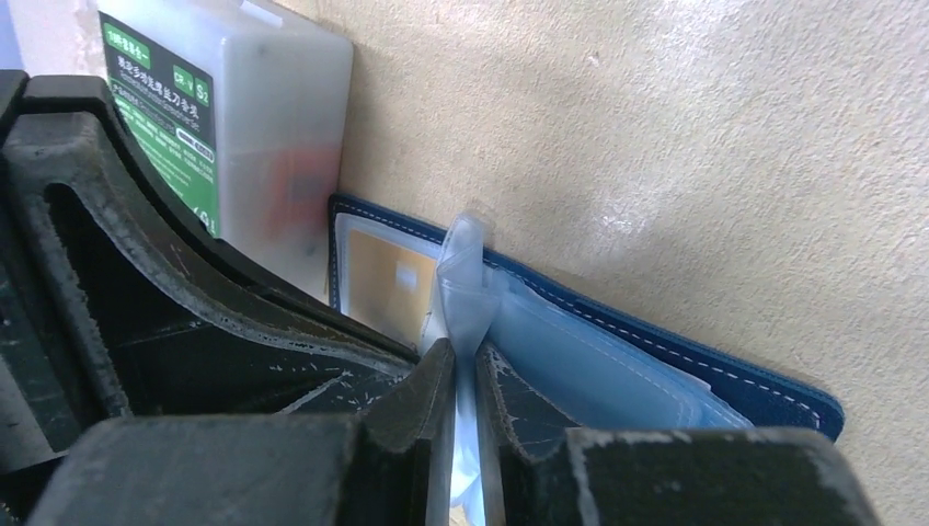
If the gripper is at the image centre, which way, right or left, must it move in the image to reach the green label at (162, 90)?
A: left B: right
=> A: left
Would pulling the green label at (162, 90) toward the tan-gold credit card at (391, 271) mean dragging it to the left in the image?
A: no B: yes
=> A: no
